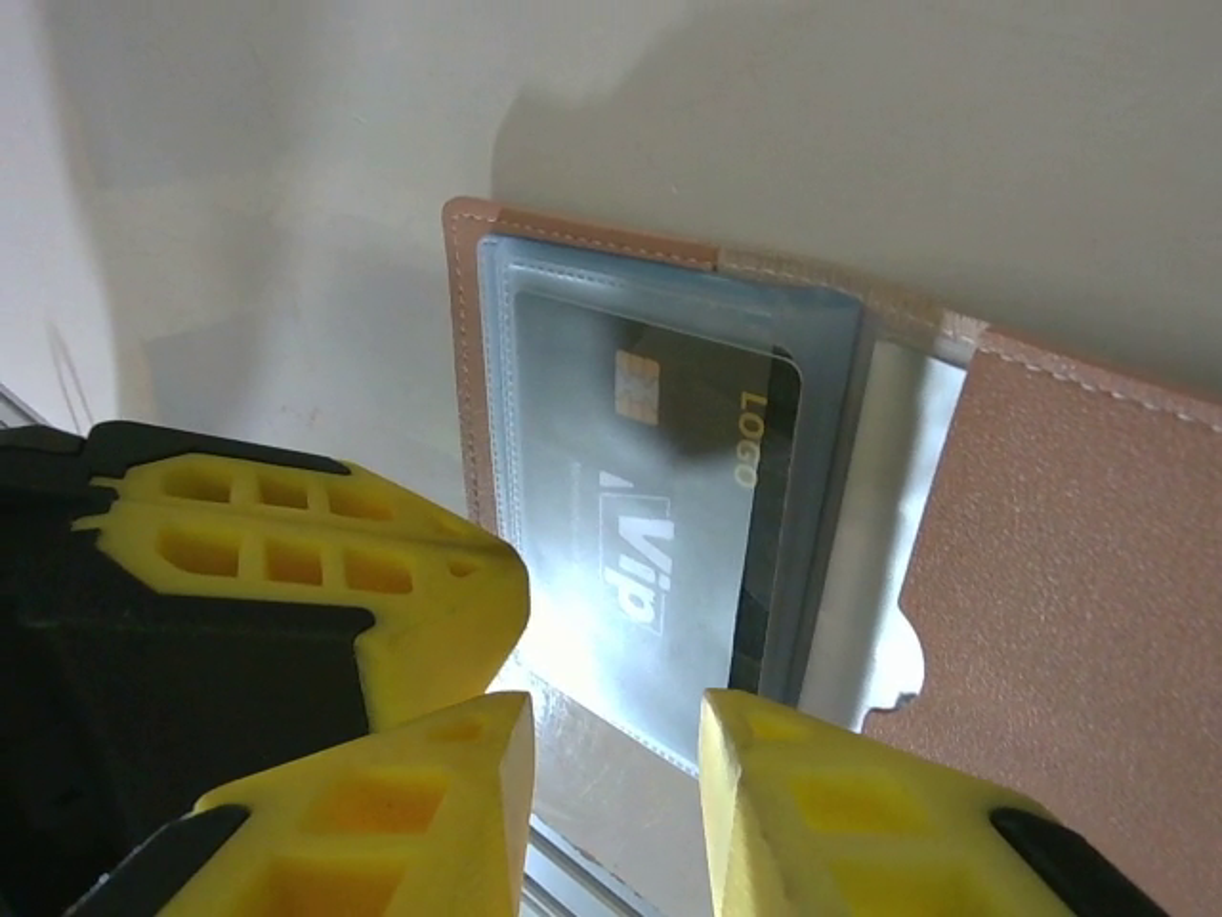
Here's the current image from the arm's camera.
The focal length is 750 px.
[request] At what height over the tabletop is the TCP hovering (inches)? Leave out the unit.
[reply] 2.0
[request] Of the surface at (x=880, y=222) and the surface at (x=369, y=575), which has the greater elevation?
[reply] surface at (x=369, y=575)
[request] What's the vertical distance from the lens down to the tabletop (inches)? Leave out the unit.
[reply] 4.1
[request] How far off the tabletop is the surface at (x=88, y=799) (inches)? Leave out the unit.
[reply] 3.8
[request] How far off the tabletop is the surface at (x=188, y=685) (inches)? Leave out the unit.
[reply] 3.3
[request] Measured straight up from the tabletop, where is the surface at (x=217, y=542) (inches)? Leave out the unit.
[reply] 2.7
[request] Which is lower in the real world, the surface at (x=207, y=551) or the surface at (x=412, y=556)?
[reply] surface at (x=412, y=556)
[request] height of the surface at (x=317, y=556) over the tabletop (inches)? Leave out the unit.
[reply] 2.3
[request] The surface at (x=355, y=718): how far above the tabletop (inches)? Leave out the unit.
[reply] 2.7
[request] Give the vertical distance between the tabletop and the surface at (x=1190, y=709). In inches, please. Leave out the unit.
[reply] 0.0
